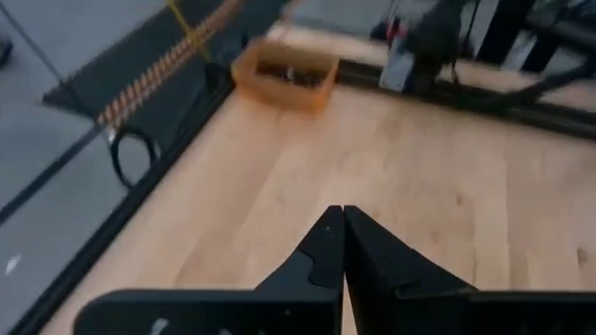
Of point (113, 85) and point (296, 3), the one sitting further away is point (296, 3).
Of point (150, 110) and point (14, 21), the one sitting further away is point (14, 21).
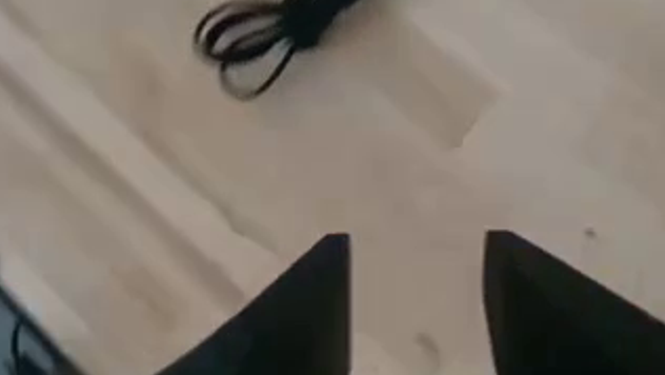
Of point (97, 79) and point (405, 350), the one sitting further away is point (97, 79).
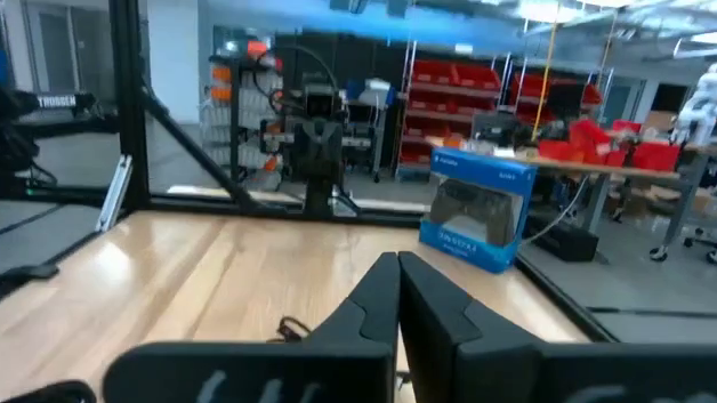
Of point (175, 67) and point (188, 152), the one sitting further away is point (175, 67).
